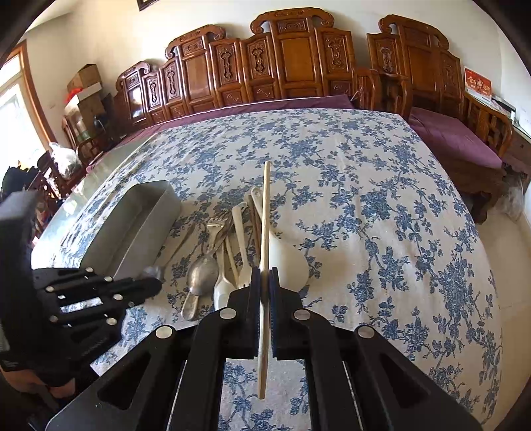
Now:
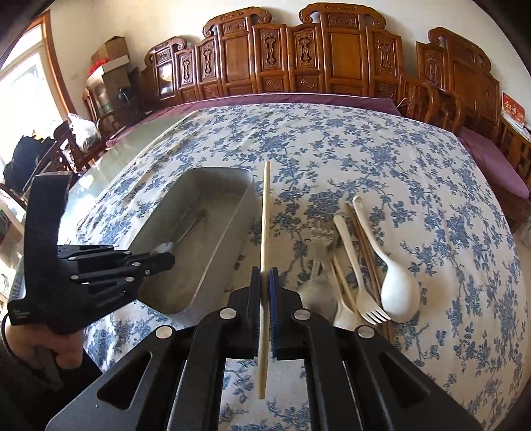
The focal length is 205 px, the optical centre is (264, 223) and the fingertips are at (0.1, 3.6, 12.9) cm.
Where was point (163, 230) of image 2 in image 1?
[115, 238]
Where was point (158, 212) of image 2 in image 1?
[108, 225]
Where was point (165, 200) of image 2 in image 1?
[112, 215]
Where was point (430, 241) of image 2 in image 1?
[334, 217]
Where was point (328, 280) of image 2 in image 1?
[216, 258]
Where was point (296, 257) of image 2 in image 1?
[199, 243]
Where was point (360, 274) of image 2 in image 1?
[245, 252]
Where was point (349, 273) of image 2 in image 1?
[238, 252]
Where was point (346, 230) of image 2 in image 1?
[240, 217]
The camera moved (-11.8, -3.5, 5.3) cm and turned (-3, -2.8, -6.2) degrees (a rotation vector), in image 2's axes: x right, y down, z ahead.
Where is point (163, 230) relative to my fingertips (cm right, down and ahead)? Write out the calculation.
Match in image 1: (115, 238)
Lens distortion: too large to triangulate
Estimated depth ≈ 26.7 cm
Right of the camera ≈ -14.4 cm
Down from the camera ≈ 1.0 cm
From the fingertips = (right, down, depth) − fingertips = (-14.4, 1.0, 26.7) − (0.1, 3.6, 12.9) = (-14.5, -2.6, 13.8) cm
Is that point where the fingertips would close? no
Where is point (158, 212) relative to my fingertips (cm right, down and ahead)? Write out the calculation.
Match in image 1: (108, 225)
Lens distortion: too large to triangulate
Estimated depth ≈ 25.5 cm
Right of the camera ≈ -14.5 cm
Down from the camera ≈ -1.6 cm
From the fingertips = (right, down, depth) − fingertips = (-14.5, -1.6, 25.5) − (0.1, 3.6, 12.9) = (-14.6, -5.2, 12.6) cm
Is that point where the fingertips would close? no
